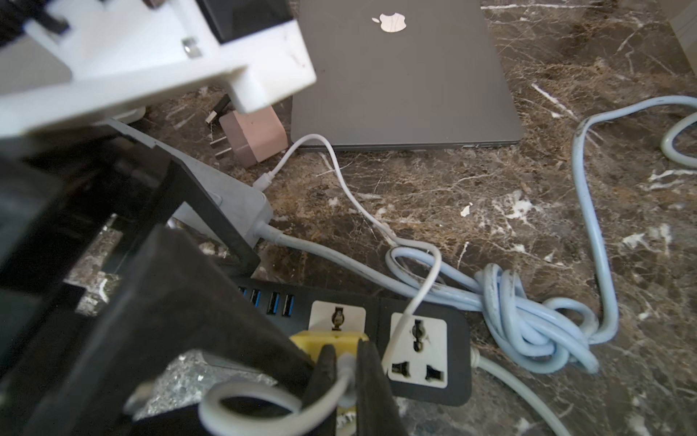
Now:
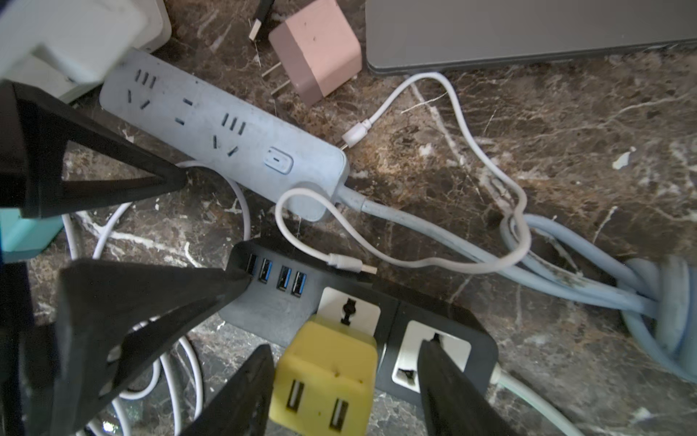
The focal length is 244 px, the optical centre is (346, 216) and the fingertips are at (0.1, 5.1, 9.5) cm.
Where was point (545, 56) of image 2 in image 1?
[409, 145]
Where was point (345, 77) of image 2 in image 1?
[275, 150]
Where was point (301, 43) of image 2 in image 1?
[242, 124]
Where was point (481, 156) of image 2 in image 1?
[373, 206]
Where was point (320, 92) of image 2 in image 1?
[254, 157]
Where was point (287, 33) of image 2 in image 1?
[233, 118]
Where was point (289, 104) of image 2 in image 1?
[230, 166]
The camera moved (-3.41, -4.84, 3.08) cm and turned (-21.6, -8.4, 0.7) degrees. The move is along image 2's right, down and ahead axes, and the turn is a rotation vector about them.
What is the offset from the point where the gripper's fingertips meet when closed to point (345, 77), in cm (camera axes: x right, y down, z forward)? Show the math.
Same point in image 1: (275, 150)
Lens distortion: small
With the camera's turn undone = (275, 150) rotated by (21.6, 8.4, -0.7) degrees = (301, 40)
Shift in x = 301 - 345 = -44 px
Pixels from centre = 301 - 346 = -45 px
Depth = (focal length * move right - pixels from centre * move ahead) / shift = (244 * (-3.41) - (-45) * 3.08) / (-44) = (-832.04 - (-138.6)) / (-44) = -693.44 / (-44) = 15.8 cm
Right of the camera ≈ -0.1 cm
Down from the camera ≈ -8.4 cm
From the fingertips = (right, down, depth) - fingertips = (-0.1, -8.4, 15.8) - (0.1, 5.1, 9.5) = (-0.2, -13.5, 6.3) cm
Would the fingertips close on that exact spot? no
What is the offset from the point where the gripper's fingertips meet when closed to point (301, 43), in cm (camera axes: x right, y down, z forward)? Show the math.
Same point in image 1: (242, 124)
Lens distortion: small
With the camera's turn undone = (242, 124) rotated by (21.6, 8.4, -0.7) degrees = (260, 6)
Shift in x = 260 - 301 = -41 px
Pixels from centre = 260 - 346 = -86 px
Depth = (focal length * move right - pixels from centre * move ahead) / shift = (244 * (-3.41) - (-86) * 3.08) / (-41) = (-832.04 - (-264.88)) / (-41) = -567.16 / (-41) = 13.8 cm
Right of the camera ≈ -2.6 cm
Down from the camera ≈ -9.1 cm
From the fingertips = (right, down, depth) - fingertips = (-2.6, -9.1, 13.8) - (0.1, 5.1, 9.5) = (-2.7, -14.2, 4.3) cm
Would the fingertips close on that exact spot? no
